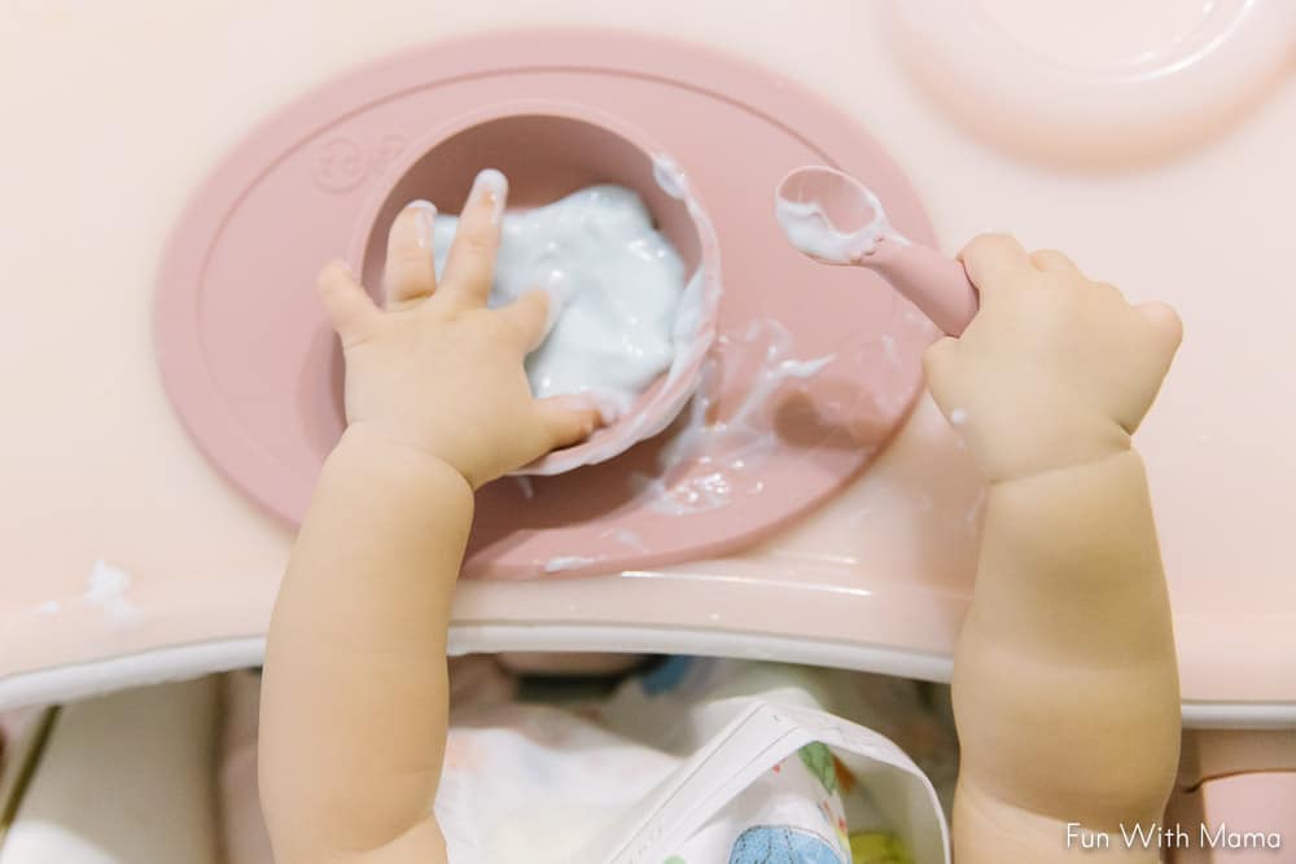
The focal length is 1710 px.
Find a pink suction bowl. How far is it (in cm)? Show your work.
Pixel: (546, 178)
Opposite edges: (450, 121), (701, 364)
Apparent size = sqrt((701 - 450)**2 + (364 - 121)**2) = 349 px
True size ~ 9.0 cm
Distance = focal length * true size / apparent size = 1710 * 9.0 / 349 = 44.1 cm
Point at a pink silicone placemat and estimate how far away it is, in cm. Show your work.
Pixel: (642, 499)
Opposite edges: (162, 266), (927, 337)
Apparent size = sqrt((927 - 162)**2 + (337 - 266)**2) = 768 px
True size ~ 20.0 cm
Distance = focal length * true size / apparent size = 1710 * 20.0 / 768 = 44.5 cm
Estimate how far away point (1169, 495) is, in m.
0.435
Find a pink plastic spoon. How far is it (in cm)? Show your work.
Pixel: (871, 244)
Opposite edges: (783, 181), (975, 314)
Apparent size = sqrt((975 - 783)**2 + (314 - 181)**2) = 234 px
True size ~ 5.5 cm
Distance = focal length * true size / apparent size = 1710 * 5.5 / 234 = 40.2 cm
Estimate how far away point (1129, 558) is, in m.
0.383
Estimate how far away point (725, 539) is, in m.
0.425
